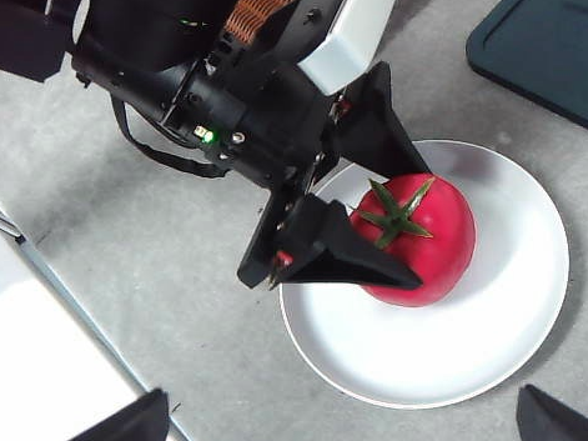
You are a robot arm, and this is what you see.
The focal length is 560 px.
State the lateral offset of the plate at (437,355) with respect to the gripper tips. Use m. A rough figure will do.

0.06 m to the right

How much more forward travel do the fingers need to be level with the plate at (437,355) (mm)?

201 mm

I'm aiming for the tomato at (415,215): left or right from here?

right

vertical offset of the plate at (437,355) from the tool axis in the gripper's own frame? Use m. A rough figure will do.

0.10 m down

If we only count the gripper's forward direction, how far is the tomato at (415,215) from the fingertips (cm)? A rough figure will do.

20 cm

